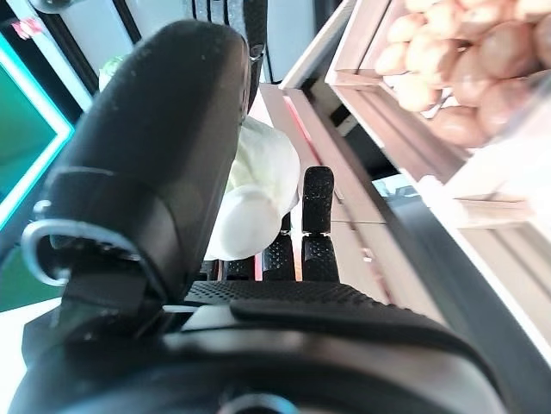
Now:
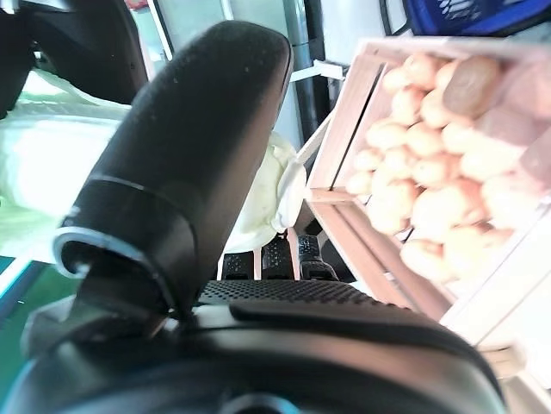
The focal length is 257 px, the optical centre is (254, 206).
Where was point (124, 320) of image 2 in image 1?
on the gripper
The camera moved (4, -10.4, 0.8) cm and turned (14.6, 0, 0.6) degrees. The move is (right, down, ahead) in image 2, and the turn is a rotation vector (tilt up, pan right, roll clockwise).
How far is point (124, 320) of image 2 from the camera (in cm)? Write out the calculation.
Same point in image 1: it moves with the camera, so can't triangulate
Depth by eye ≈ 4.6 cm
